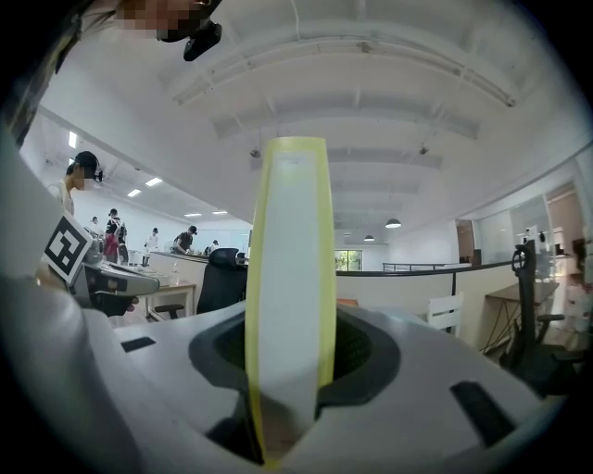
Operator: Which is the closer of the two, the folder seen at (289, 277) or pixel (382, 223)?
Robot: the folder seen at (289, 277)
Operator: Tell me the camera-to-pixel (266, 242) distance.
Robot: about 8.5 centimetres
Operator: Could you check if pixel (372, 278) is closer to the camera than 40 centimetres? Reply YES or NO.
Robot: NO
